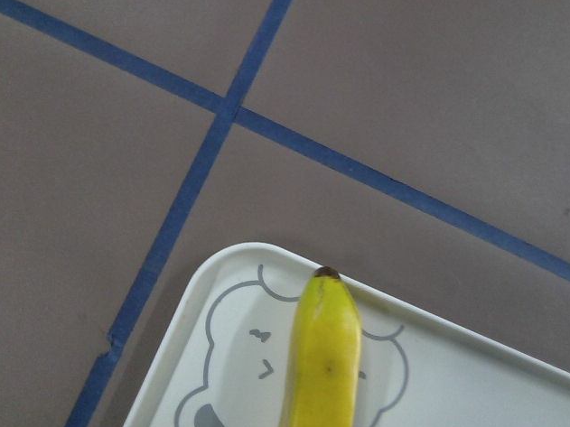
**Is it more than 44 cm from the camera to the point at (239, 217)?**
No

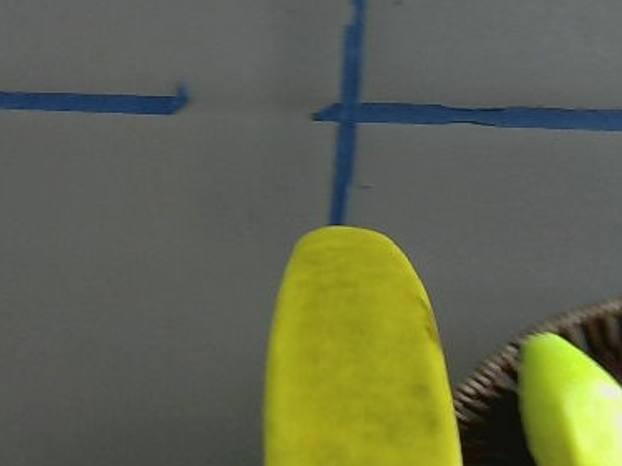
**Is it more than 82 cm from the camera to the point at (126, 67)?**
No

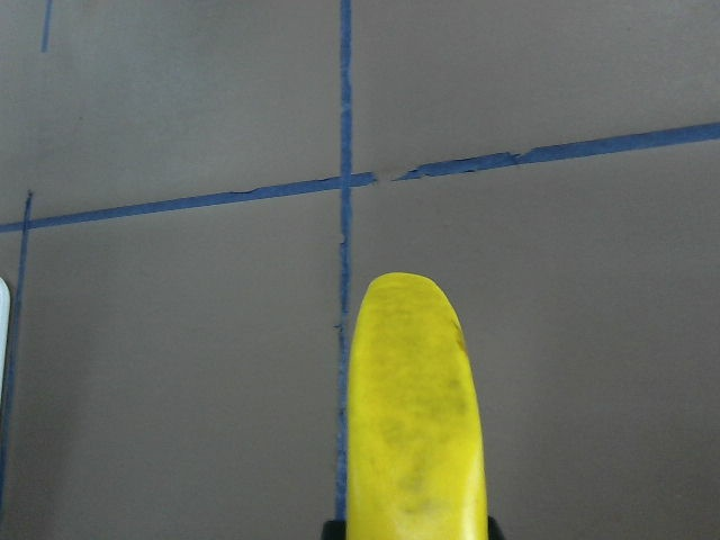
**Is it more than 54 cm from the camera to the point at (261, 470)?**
No

